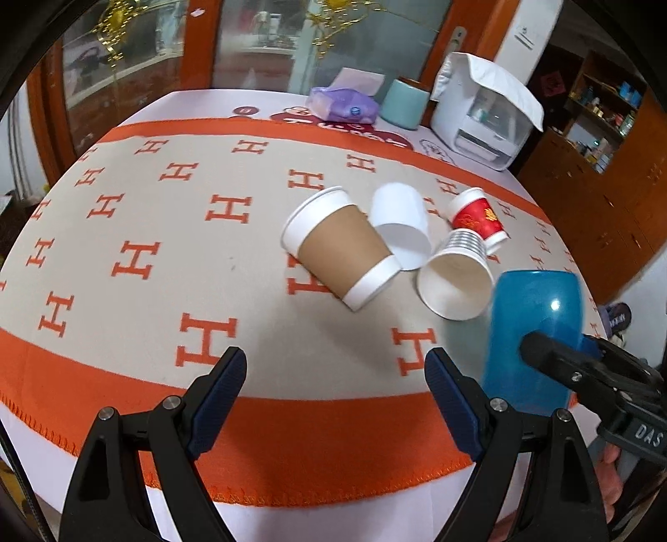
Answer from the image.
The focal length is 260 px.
**How far from the camera would you say point (301, 321) is? Tell me briefly.**
Roughly 199 millimetres.

**distance from camera to point (444, 141)? Tell me briefly.**
Somewhere near 578 millimetres.

**which is nearer, point (324, 359) or point (492, 214)
Tell me briefly.**
Going with point (324, 359).

**Kindly provide the distance between point (301, 321) and point (444, 141). Tell me briefly.**
They're about 654 millimetres apart.

**Give the depth of point (266, 200) relative to the camera. Tell me briefly.**
Looks like 269 millimetres.

**What's the depth to point (391, 160)? Tell me briefly.**
406 millimetres or so.

